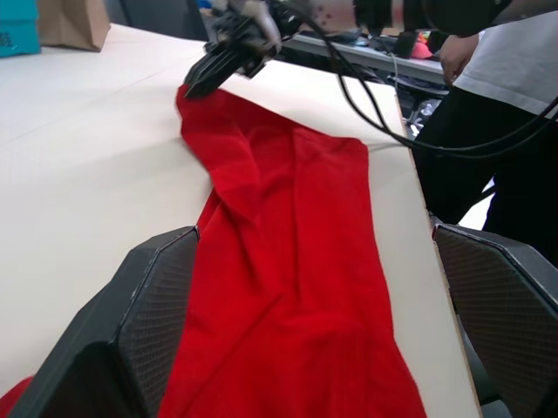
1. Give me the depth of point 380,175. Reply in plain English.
Along the camera's viewing axis, point 380,175 is 14.9 inches out.
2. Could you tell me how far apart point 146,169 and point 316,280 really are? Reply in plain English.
The actual distance between point 146,169 and point 316,280 is close to 7.5 inches.
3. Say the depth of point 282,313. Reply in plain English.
From the lens, point 282,313 is about 7.9 inches away.
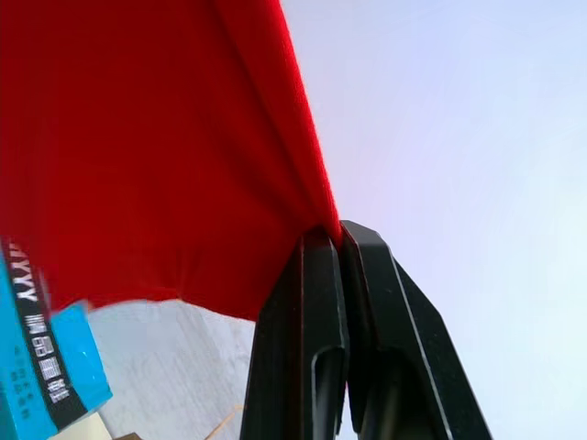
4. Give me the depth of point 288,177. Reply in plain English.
Along the camera's viewing axis, point 288,177 is 3.4 inches out.
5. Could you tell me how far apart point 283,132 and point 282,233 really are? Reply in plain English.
The actual distance between point 283,132 and point 282,233 is close to 1.0 inches.
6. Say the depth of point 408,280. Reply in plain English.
From the lens, point 408,280 is about 2.8 inches away.
